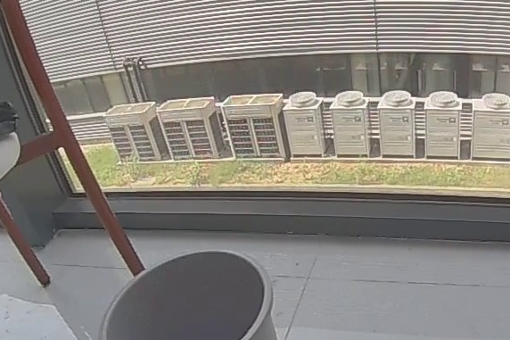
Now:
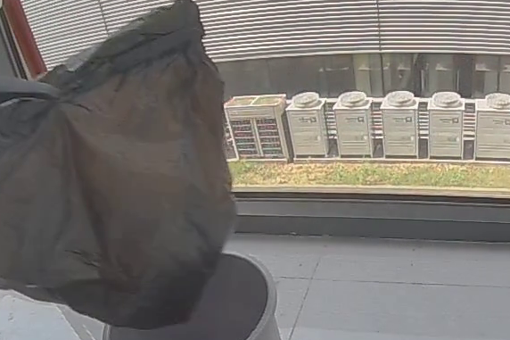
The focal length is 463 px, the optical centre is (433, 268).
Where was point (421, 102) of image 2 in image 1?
[418, 101]
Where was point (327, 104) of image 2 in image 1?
[324, 104]
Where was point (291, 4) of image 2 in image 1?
[287, 4]
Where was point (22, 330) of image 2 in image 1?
[18, 329]
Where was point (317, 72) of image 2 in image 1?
[314, 72]
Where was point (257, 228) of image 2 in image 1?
[253, 226]
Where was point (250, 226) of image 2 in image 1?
[246, 225]
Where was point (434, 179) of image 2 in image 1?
[431, 179]
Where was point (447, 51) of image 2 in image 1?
[444, 51]
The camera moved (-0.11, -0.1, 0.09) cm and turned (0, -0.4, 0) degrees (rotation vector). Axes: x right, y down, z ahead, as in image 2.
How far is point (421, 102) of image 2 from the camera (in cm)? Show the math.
Match in image 1: (418, 101)
Lens distortion: too large to triangulate
Estimated depth: about 90.5 cm
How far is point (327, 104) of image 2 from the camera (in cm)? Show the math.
Match in image 1: (324, 104)
Lens distortion: too large to triangulate
Estimated depth: about 92.5 cm
